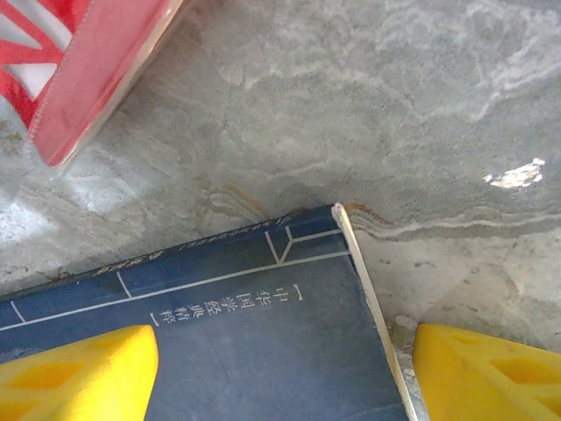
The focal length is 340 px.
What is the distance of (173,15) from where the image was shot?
0.070m

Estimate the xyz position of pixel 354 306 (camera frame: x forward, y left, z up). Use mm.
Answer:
(83, -18, -23)

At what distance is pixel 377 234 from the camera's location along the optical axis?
8.4cm

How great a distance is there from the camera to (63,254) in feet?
0.371

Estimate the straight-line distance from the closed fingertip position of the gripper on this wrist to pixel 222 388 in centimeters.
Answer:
2.9

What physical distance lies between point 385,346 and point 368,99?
60 mm

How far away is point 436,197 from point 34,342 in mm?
139

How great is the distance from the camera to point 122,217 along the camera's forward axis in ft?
0.332

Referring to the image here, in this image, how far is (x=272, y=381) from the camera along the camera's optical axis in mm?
98

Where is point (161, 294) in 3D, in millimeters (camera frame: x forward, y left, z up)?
(98, 34, -24)

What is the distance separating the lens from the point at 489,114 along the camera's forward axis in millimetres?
69

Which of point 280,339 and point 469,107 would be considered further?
point 280,339

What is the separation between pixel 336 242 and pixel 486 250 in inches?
1.38

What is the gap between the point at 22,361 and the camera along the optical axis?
0.232 feet

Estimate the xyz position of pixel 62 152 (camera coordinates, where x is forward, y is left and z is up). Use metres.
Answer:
(0.088, 0.057, 0.015)

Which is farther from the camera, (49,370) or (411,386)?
(411,386)

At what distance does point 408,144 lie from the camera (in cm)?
7.5

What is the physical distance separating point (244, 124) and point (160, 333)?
68 mm

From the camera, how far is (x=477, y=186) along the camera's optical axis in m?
0.074

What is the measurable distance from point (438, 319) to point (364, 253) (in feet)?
0.087

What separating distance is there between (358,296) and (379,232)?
0.054 feet

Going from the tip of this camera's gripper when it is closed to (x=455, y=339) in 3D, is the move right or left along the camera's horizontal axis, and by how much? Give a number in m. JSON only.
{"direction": "right", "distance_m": 0.039}

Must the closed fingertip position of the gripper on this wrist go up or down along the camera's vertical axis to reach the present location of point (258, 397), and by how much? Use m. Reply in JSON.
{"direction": "down", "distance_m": 0.020}

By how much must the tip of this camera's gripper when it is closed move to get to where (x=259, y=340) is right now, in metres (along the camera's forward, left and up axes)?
(0.001, 0.007, -0.001)

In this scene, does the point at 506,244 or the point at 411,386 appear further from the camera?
the point at 411,386
